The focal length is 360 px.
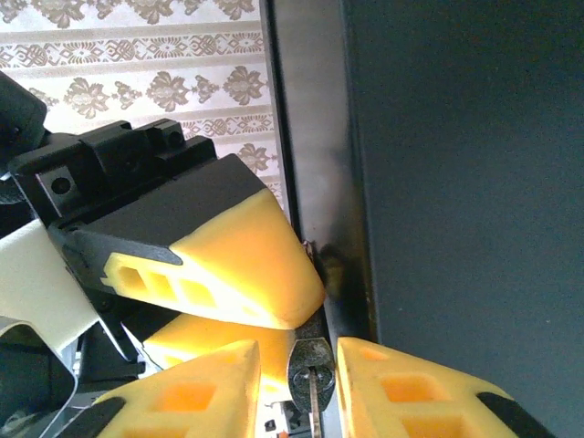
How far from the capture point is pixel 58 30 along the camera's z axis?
554 millimetres

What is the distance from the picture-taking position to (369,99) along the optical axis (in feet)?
0.265

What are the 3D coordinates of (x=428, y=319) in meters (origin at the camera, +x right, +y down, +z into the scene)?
(0.037, 0.028, 0.098)

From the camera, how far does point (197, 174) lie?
4.77 inches

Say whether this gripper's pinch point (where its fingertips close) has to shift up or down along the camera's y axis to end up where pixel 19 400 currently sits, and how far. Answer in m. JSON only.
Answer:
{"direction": "down", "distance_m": 0.023}

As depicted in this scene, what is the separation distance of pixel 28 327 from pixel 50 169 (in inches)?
2.08

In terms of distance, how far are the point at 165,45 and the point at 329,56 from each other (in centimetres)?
61.1

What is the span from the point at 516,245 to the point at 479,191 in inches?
0.78

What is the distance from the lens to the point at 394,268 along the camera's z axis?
0.304ft

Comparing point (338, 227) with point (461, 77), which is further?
point (338, 227)

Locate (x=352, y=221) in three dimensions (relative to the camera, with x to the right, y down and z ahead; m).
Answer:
(0.015, 0.001, 0.093)

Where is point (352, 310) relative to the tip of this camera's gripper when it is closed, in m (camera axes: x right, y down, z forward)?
(0.016, -0.008, 0.014)

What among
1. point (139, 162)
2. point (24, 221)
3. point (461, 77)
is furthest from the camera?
point (24, 221)

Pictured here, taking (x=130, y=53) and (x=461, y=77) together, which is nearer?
(x=461, y=77)

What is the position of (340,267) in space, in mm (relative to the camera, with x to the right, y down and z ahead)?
(14, 15, 110)

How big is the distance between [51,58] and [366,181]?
2.224 ft

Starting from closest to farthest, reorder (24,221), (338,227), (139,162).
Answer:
(338,227)
(139,162)
(24,221)

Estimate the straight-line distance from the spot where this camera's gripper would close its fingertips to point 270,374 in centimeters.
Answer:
2.4

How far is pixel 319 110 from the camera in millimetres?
101

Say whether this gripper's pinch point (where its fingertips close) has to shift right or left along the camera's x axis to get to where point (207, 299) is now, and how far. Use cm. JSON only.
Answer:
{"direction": "left", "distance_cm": 2.4}

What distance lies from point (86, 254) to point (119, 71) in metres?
0.600

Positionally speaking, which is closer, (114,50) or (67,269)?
(67,269)

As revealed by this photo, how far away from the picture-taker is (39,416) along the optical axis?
0.118m

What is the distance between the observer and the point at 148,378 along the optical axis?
2.77 inches

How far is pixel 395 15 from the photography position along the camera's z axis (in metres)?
0.077

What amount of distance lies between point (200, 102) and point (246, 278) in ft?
2.031

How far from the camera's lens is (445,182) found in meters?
0.088
